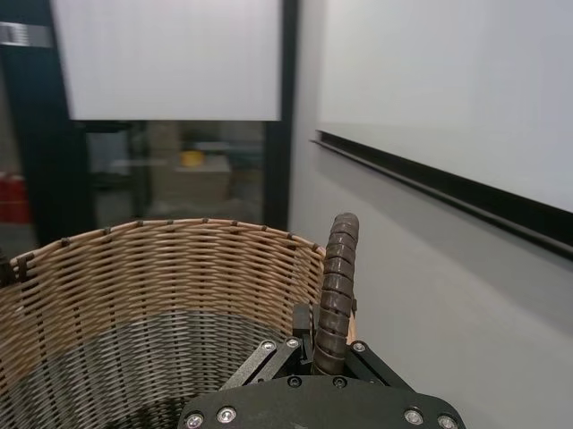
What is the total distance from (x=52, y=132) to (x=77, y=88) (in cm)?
22.7

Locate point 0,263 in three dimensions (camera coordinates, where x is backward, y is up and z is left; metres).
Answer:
(-0.293, -0.039, 0.240)

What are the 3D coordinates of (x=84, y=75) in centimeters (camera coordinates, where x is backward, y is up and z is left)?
(-151.1, 61.0, 87.2)

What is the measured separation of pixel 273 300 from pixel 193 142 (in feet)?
4.977

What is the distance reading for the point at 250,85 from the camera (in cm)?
169.3

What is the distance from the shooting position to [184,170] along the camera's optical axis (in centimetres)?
182.7

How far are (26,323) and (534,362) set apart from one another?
0.559m

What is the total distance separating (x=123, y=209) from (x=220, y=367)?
5.084 feet

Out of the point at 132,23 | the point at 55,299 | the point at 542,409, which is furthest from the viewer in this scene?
the point at 132,23

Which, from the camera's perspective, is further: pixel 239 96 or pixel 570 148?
pixel 239 96

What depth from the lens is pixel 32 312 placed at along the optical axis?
1.052ft

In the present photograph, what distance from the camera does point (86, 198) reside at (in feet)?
5.568

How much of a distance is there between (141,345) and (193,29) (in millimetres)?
1511

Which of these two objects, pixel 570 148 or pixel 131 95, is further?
pixel 131 95

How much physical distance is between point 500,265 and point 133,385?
0.480 meters

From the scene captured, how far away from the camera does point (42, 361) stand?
0.333 metres

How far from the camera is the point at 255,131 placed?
1817 mm

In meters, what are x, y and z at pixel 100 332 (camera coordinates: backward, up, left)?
(-0.378, -0.126, 0.200)

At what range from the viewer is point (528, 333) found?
1.403 ft

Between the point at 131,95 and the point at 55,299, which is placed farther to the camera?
the point at 131,95

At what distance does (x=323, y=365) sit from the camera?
5.10 inches

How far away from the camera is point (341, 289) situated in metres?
0.134

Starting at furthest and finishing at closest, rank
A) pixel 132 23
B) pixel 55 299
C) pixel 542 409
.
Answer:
1. pixel 132 23
2. pixel 542 409
3. pixel 55 299
